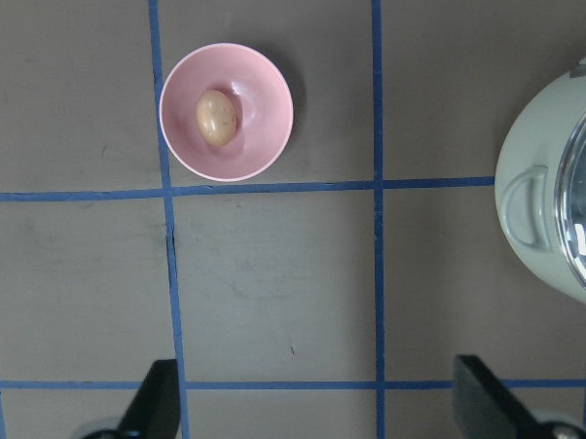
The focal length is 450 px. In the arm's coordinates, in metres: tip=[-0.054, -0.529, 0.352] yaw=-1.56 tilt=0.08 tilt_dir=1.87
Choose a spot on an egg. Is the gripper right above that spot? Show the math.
Egg: at (214, 108)
Going straight down, the gripper lands at: (311, 217)
Error right in the image ≈ -0.100 m
Error up in the image ≈ 0.120 m
Image right, in the arm's axes = (cos(yaw), sin(yaw)) = (cos(-1.56), sin(-1.56)) = (0.011, -1.000)
Image up, in the arm's axes = (-sin(yaw), cos(yaw)) = (1.000, 0.011)
Move = error right × image right + error up × image up = -0.100 × (0.011, -1.000) + 0.120 × (1.000, 0.011) = (0.119, 0.101) m
Target = tip + move = (-0.054, -0.529) + (0.119, 0.101) = (0.065, -0.428) m
Length of the move = √(0.119² + 0.101²) = 0.156 m
Lined up (within 0.02 m)? 0.156 ≥ 0.02, so no
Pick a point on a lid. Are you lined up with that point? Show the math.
Lid: at (571, 171)
Going straight down, the gripper lands at: (311, 217)
Error right in the image ≈ 0.206 m
Error up in the image ≈ 0.057 m
Image right, in the arm's axes = (cos(yaw), sin(yaw)) = (cos(-1.56), sin(-1.56)) = (0.011, -1.000)
Image up, in the arm's axes = (-sin(yaw), cos(yaw)) = (1.000, 0.011)
Move = error right × image right + error up × image up = 0.206 × (0.011, -1.000) + 0.057 × (1.000, 0.011) = (0.059, -0.205) m
Target = tip + move = (-0.054, -0.529) + (0.059, -0.205) = (0.005, -0.734) m
Length of the move = √(0.059² + (-0.205)²) = 0.213 m
Lined up (within 0.02 m)? 0.213 ≥ 0.02, so no
